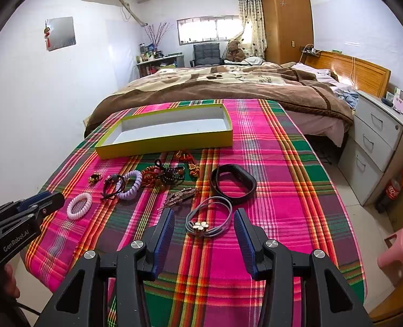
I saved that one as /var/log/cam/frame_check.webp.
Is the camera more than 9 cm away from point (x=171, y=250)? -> Yes
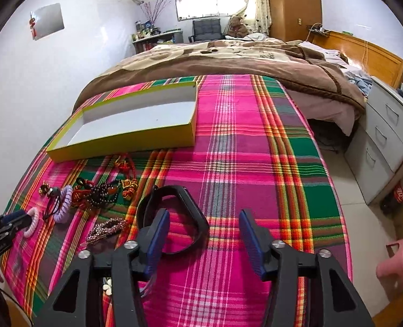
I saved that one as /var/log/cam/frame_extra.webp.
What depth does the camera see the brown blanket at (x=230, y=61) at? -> It's 72 cm away.
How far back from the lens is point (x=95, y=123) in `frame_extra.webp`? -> About 29 cm.
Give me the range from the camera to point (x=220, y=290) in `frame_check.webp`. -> 12 cm, roughly.
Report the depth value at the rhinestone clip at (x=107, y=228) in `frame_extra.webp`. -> It's 13 cm away.
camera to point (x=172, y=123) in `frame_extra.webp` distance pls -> Roughly 24 cm from the viewpoint.
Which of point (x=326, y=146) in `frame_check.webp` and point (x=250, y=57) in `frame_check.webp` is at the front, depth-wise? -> point (x=326, y=146) in `frame_check.webp`
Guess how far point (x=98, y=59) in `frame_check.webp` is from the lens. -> Close to 144 cm.
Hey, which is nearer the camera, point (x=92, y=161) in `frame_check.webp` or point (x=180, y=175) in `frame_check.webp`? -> That's point (x=180, y=175) in `frame_check.webp`.
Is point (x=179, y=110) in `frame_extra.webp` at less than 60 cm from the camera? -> Yes
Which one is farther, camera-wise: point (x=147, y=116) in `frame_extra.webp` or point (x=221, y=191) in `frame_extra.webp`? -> Point (x=147, y=116) in `frame_extra.webp`, by depth.
